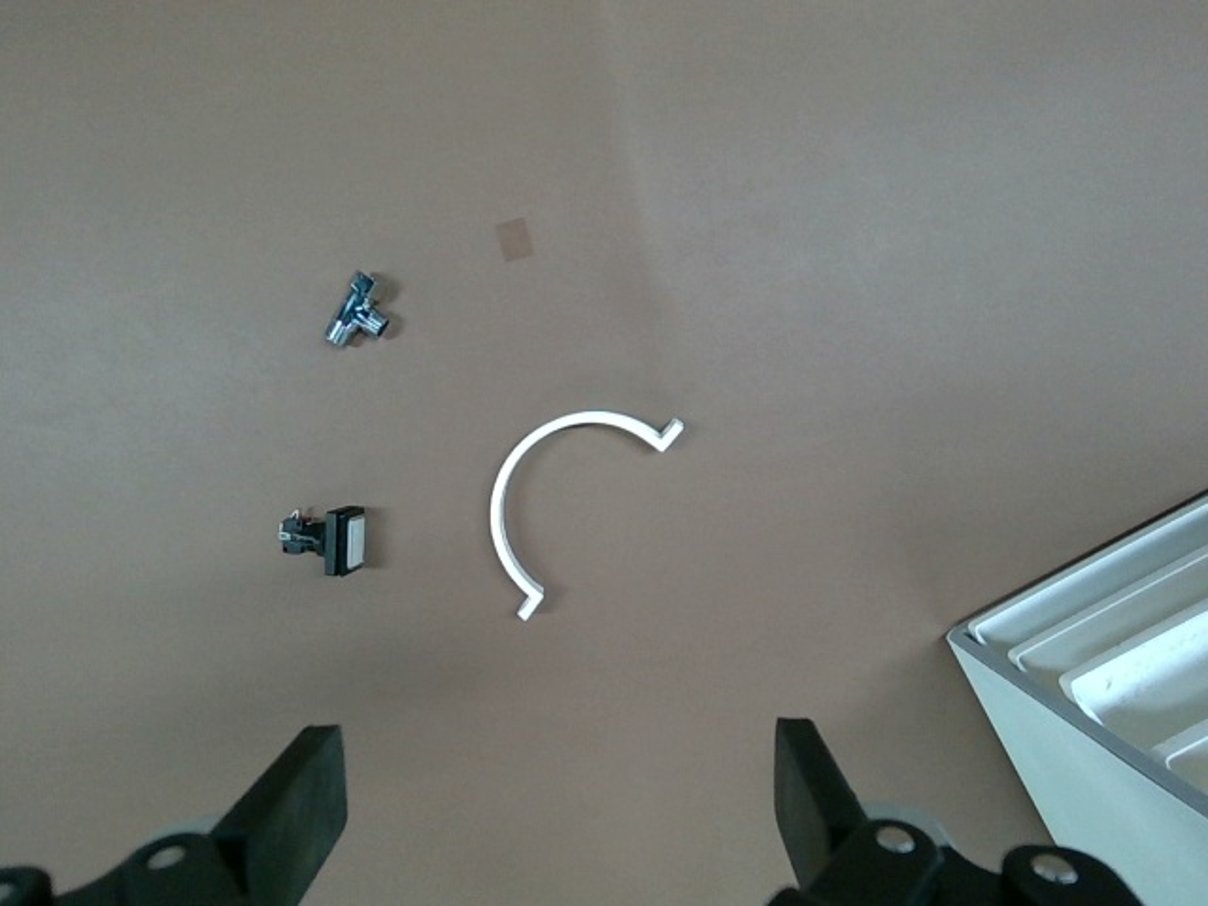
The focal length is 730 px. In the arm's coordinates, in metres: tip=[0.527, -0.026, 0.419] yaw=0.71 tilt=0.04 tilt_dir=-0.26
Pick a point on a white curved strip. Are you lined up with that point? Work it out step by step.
White curved strip: pixel (661, 438)
Where the gripper would land: (585, 475)
Offset right in the picture ≈ 0.060 m
Offset up in the picture ≈ 0.029 m
Picture right, in the arm's axes = (cos(yaw), sin(yaw)) = (cos(0.71), sin(0.71)) = (0.758, 0.652)
Picture up, in the arm's axes = (-sin(yaw), cos(yaw)) = (-0.652, 0.758)
Move = offset right × picture right + offset up × picture up = 0.060 × (0.758, 0.652) + 0.029 × (-0.652, 0.758) = (0.027, 0.061) m
New position = tip + move = (0.527, -0.026) + (0.027, 0.061) = (0.554, 0.035) m
Length of the move = √(0.027² + 0.061²) = 0.067 m
Lined up (within 0.02 m)? 0.067 ≥ 0.02, so no
